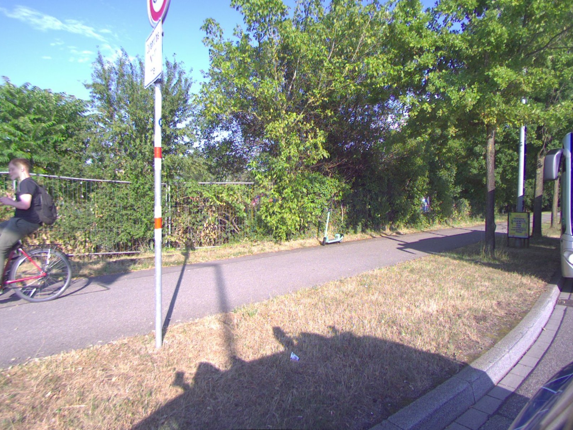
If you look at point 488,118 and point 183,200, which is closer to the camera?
point 488,118

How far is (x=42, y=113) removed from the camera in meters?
8.79

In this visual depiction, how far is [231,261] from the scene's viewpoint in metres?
7.91

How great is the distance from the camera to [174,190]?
10018 millimetres

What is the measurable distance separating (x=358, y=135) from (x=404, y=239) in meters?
4.13

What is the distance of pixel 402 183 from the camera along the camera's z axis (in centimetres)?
1868

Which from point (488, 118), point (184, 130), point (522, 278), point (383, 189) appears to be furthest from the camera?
point (383, 189)

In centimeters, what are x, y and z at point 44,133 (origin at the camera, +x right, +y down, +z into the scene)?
(-637, -207, 903)

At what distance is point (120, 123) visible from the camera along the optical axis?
816 centimetres

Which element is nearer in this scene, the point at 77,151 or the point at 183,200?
the point at 77,151

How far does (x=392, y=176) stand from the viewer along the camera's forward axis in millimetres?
16530

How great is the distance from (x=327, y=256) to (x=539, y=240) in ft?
36.4

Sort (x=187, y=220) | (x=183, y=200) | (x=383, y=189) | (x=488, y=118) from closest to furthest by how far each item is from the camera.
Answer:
(x=488, y=118), (x=187, y=220), (x=183, y=200), (x=383, y=189)

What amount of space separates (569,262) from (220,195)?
26.5 ft

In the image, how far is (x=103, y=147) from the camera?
30.5 ft

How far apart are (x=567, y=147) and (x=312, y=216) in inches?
243

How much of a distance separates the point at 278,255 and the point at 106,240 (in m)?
4.47

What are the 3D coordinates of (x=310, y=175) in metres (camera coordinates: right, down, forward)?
(0.79, -1.29, 12.04)

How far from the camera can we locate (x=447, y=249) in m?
11.1

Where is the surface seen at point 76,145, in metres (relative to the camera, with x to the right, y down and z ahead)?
(-5.49, -1.75, 8.98)

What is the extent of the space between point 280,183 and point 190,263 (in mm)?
4054

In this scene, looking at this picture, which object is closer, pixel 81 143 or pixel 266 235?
pixel 81 143

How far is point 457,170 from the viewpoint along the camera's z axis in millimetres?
27810
